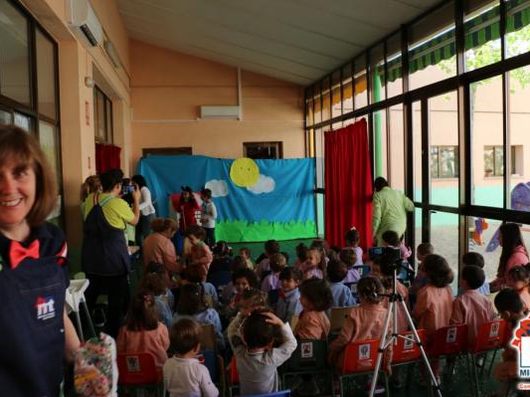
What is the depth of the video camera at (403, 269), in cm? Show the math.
Edges: (369, 258), (414, 272)
Physical size ≈ 25.4 cm
Apparent size = √((414 - 369)² + (272 - 258)²) = 47 px
Focal length ≈ 460 px
Depth = focal length × physical size / apparent size = 460 × 25.4 / 47 = 248.6 cm
